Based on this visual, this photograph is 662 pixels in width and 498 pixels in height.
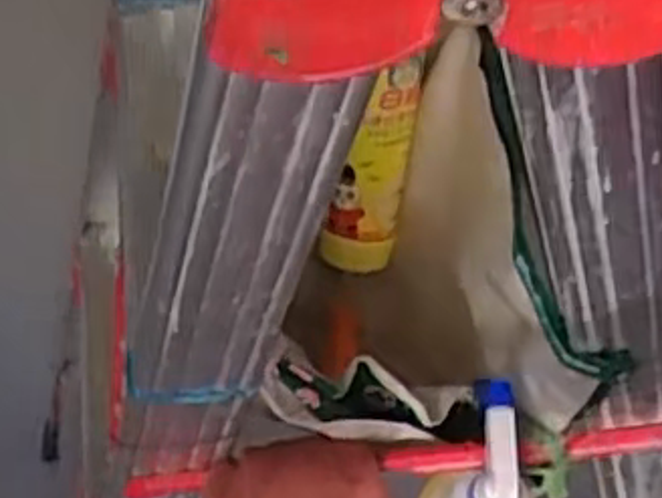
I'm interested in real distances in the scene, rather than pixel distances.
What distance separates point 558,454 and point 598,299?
158mm

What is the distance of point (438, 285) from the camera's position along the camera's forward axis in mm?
908

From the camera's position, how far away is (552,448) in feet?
2.303

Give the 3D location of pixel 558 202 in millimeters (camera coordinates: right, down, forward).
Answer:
(98, -20, 502)

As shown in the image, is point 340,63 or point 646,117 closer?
point 340,63

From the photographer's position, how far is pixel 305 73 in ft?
1.308

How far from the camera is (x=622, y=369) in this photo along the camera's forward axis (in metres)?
0.619

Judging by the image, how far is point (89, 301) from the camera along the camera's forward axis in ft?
3.532

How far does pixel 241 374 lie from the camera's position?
1.954ft

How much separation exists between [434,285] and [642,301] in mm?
331

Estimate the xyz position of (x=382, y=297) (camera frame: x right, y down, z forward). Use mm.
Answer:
(40, 37, 897)

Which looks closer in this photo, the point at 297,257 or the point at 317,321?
the point at 297,257

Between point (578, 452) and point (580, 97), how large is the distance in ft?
1.075

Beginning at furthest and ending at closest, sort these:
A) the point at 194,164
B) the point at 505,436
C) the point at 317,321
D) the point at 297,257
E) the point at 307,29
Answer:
the point at 317,321 → the point at 505,436 → the point at 297,257 → the point at 194,164 → the point at 307,29

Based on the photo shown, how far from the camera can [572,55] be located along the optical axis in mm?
400

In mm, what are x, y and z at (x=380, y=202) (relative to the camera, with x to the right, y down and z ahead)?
(37, -35, 871)

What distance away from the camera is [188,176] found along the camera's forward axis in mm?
460

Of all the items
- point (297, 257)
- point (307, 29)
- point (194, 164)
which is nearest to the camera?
point (307, 29)

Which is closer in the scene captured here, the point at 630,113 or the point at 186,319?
the point at 630,113

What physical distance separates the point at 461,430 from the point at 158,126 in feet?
0.885

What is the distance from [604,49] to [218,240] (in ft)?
0.606

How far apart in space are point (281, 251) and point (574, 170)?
5.12 inches

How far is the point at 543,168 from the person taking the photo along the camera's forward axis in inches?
19.01
